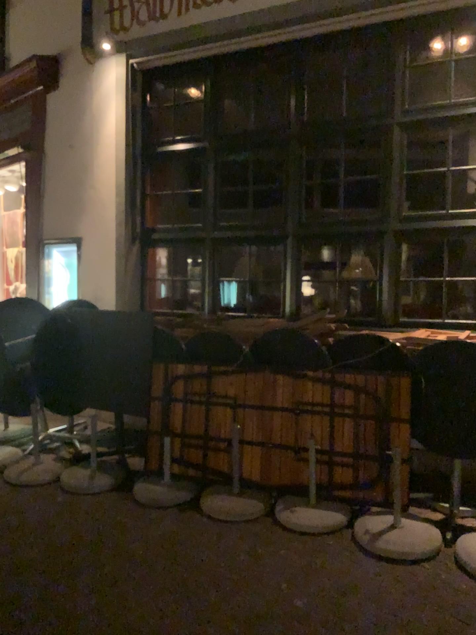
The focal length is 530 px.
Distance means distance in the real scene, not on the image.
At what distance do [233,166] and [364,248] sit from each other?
4.55ft

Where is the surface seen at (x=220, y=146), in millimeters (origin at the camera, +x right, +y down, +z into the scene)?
(-147, -1477, 4797)

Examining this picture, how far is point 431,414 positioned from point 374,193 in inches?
73.8

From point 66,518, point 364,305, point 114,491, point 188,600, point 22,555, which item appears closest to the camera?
point 188,600

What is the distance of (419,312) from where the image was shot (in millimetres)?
4113

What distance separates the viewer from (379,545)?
9.11 ft

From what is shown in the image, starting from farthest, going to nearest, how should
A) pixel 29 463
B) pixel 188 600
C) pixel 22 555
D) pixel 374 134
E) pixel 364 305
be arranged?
pixel 364 305, pixel 374 134, pixel 29 463, pixel 22 555, pixel 188 600

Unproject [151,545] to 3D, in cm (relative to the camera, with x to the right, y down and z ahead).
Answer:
(-46, 127, 288)

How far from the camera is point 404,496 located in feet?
10.3

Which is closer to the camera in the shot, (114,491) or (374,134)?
(114,491)

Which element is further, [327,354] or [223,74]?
[223,74]

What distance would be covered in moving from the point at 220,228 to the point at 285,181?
72cm

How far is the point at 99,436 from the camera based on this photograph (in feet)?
12.5

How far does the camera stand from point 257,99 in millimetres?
4621

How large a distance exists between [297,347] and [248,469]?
0.85 m

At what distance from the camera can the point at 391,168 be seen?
13.6 ft

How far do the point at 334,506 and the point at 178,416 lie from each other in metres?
1.20

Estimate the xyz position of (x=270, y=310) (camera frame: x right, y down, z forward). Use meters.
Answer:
(0.29, 0.00, 4.63)

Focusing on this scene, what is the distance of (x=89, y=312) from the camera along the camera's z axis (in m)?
4.25

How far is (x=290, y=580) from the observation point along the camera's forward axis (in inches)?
101

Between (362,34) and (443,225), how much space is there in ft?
5.39

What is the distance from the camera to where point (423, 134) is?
4031 millimetres

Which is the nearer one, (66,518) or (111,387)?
(66,518)
